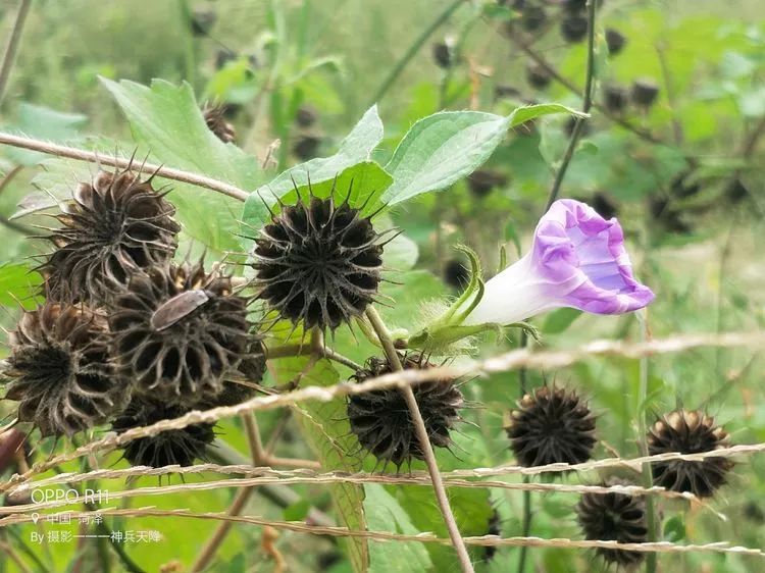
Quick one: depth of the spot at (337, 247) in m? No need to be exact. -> Around 0.19 m.
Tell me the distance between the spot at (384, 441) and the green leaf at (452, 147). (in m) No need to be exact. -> Estimated: 0.05 m.
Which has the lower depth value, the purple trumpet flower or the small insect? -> The small insect is nearer.
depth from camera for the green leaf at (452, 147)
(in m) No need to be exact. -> 0.20 m from the camera.
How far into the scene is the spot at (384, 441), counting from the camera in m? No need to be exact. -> I'd say 0.20 m.
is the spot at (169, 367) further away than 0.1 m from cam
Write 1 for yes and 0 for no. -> 1
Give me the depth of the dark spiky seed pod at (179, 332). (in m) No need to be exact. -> Close to 0.18 m.
